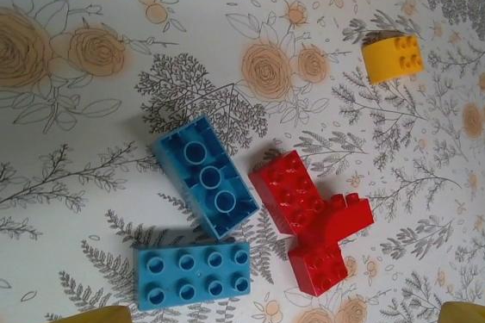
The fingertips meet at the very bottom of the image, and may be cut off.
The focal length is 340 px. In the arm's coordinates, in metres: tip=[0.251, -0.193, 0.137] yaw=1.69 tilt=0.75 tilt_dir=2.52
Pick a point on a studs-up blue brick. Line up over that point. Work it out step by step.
Studs-up blue brick: at (194, 276)
Where the gripper would land: (182, 273)
Gap right in the image ~ 0.007 m
Gap up in the image ~ -0.003 m
Image right, in the arm's axes = (cos(yaw), sin(yaw)) = (cos(1.69), sin(1.69)) = (-0.119, 0.993)
Image up, in the arm's axes = (-sin(yaw), cos(yaw)) = (-0.993, -0.119)
Move = gap right * image right + gap up * image up = 0.007 * (-0.119, 0.993) + (-0.003) * (-0.993, -0.119) = (0.002, 0.007) m
Target = tip + move = (0.251, -0.193) + (0.002, 0.007) = (0.253, -0.186) m
Length of the move = sqrt(0.002**2 + 0.007**2) = 0.007 m
Lined up before moving (within 0.02 m)? 0.007 < 0.02, so yes
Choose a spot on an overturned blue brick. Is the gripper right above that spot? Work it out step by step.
Overturned blue brick: at (208, 177)
Where the gripper would land: (182, 273)
Gap right in the image ~ 0.015 m
Gap up in the image ~ 0.053 m
Image right, in the arm's axes = (cos(yaw), sin(yaw)) = (cos(1.69), sin(1.69)) = (-0.119, 0.993)
Image up, in the arm's axes = (-sin(yaw), cos(yaw)) = (-0.993, -0.119)
Move = gap right * image right + gap up * image up = 0.015 * (-0.119, 0.993) + 0.053 * (-0.993, -0.119) = (-0.054, 0.009) m
Target = tip + move = (0.251, -0.193) + (-0.054, 0.009) = (0.197, -0.184) m
Length of the move = sqrt((-0.054)**2 + 0.009**2) = 0.055 m
Lined up (within 0.02 m)? 0.055 >= 0.02, so no
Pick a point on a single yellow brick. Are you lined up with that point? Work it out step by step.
Single yellow brick: at (392, 59)
Where the gripper would land: (182, 273)
Gap right in the image ~ 0.171 m
Gap up in the image ~ 0.160 m
Image right, in the arm's axes = (cos(yaw), sin(yaw)) = (cos(1.69), sin(1.69)) = (-0.119, 0.993)
Image up, in the arm's axes = (-sin(yaw), cos(yaw)) = (-0.993, -0.119)
Move = gap right * image right + gap up * image up = 0.171 * (-0.119, 0.993) + 0.160 * (-0.993, -0.119) = (-0.179, 0.151) m
Target = tip + move = (0.251, -0.193) + (-0.179, 0.151) = (0.072, -0.042) m
Length of the move = sqrt((-0.179)**2 + 0.151**2) = 0.234 m
Lined up (within 0.02 m)? 0.234 >= 0.02, so no
